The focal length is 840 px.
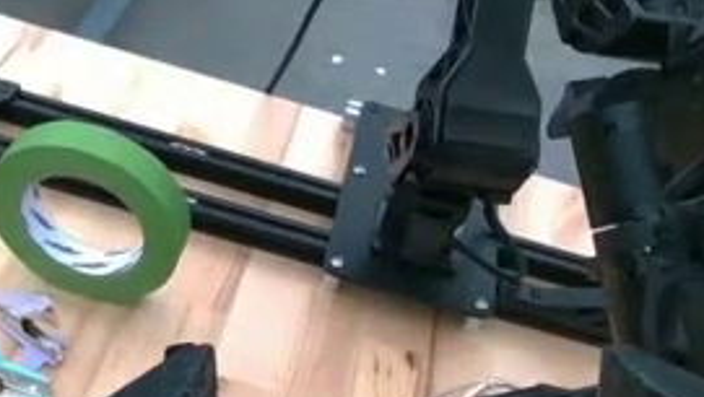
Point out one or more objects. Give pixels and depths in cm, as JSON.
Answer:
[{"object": "green tape", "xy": [92, 211], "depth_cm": 59.7}]

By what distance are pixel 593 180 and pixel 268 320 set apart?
288mm

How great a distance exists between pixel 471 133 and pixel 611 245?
197 millimetres

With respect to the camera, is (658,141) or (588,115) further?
(588,115)

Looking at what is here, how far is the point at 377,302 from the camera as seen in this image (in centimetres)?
60.2

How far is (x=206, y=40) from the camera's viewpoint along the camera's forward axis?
2323 millimetres

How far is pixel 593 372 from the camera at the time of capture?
23.86 inches

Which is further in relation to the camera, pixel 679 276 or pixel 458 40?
pixel 458 40

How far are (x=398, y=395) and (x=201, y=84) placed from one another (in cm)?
33.6

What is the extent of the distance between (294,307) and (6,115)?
265mm

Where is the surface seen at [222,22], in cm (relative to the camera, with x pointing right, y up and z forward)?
(-36.9, 49.8, 241.0)

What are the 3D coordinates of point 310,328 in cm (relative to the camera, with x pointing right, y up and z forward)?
(-2.9, -8.9, 57.0)

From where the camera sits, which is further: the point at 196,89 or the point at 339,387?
the point at 196,89

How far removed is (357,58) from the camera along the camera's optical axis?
245.7cm

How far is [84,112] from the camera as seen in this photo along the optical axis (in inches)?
25.60

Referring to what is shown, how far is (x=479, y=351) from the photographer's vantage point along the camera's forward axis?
593 millimetres

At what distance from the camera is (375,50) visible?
2.517 metres

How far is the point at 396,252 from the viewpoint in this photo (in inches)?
23.59
